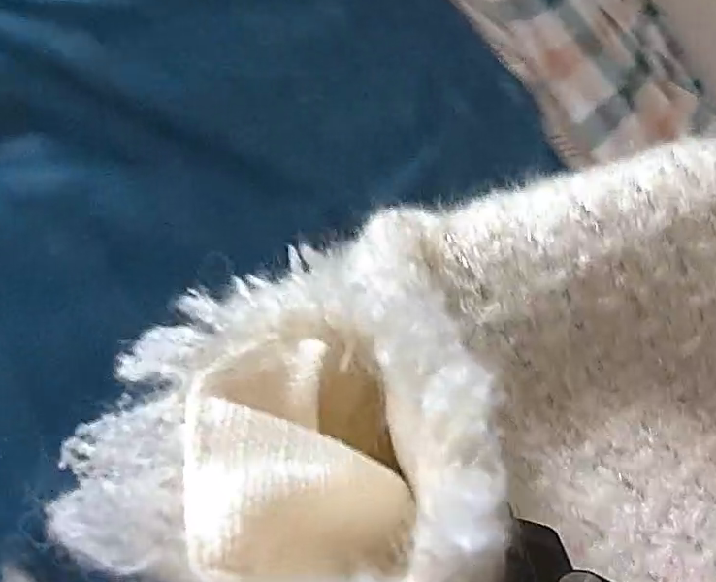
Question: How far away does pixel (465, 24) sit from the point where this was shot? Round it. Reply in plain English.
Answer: 18 inches or so.

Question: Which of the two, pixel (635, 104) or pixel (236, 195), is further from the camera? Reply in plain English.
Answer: Pixel (635, 104) is the more distant one.

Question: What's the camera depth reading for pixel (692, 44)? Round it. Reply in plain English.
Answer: Somewhere near 28 inches.

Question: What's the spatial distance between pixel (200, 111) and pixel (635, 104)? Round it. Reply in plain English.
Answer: Just about 18 inches.

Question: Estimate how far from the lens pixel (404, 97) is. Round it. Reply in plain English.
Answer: 15 inches, roughly.

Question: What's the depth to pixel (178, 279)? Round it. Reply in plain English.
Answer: Approximately 10 inches.

